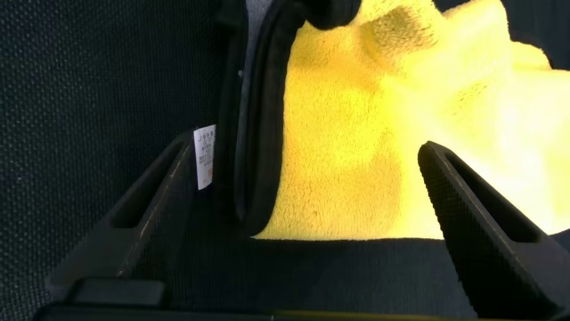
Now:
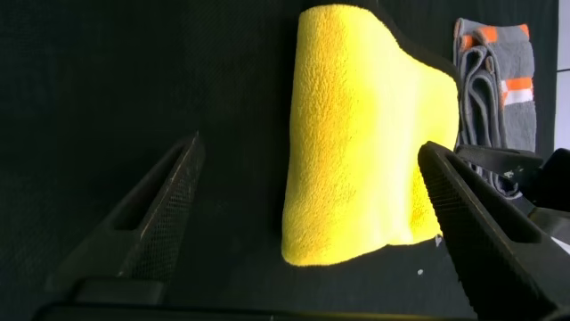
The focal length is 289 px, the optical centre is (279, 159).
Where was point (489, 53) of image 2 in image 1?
out of view
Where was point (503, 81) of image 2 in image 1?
out of view
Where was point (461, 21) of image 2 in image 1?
out of view
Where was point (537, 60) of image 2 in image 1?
out of view
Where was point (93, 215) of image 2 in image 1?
[247, 226]
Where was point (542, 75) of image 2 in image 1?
out of view
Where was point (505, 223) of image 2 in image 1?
on the gripper
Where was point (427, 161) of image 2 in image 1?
on the gripper
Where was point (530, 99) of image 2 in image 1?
out of view
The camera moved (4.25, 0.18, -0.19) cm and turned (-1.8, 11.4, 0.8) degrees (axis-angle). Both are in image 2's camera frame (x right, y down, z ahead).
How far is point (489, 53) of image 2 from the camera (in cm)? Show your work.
In image 1: out of view, so can't triangulate
Depth by eye ~ 30.9 cm
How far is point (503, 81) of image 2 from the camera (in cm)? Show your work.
In image 1: out of view, so can't triangulate
Depth by eye ~ 32.3 cm
